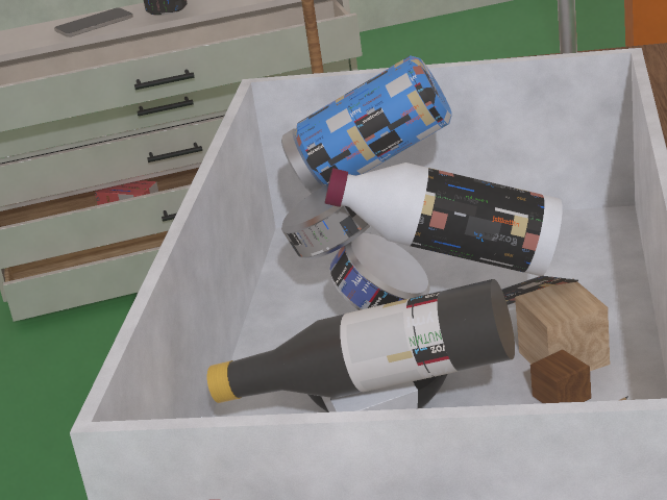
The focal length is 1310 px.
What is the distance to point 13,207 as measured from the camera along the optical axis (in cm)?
271.7

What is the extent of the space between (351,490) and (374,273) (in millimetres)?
312

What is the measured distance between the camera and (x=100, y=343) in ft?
8.521

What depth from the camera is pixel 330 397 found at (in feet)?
3.208

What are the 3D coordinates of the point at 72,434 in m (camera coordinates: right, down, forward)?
(-0.163, 0.115, 0.820)

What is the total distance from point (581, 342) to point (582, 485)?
298mm

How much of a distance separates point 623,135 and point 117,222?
61.80 inches

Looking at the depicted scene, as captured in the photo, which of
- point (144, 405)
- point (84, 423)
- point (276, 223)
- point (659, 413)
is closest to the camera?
point (659, 413)

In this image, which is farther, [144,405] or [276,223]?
[276,223]

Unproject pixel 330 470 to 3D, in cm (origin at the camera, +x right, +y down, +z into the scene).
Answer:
(-0.2, 13.6, 81.0)

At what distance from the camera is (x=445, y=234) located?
1.051 meters

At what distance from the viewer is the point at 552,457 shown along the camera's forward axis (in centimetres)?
78.5

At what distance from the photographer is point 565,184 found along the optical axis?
1.343 meters

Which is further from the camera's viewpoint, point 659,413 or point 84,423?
point 84,423

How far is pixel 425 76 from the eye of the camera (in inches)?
44.98

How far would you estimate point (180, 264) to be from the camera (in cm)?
104.4

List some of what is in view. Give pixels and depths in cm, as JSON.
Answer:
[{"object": "bottle", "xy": [453, 215], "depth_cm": 104.6}, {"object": "cube", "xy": [561, 379], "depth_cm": 103.3}, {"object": "can", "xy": [376, 273], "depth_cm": 110.0}]

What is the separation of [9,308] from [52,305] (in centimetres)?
8.5
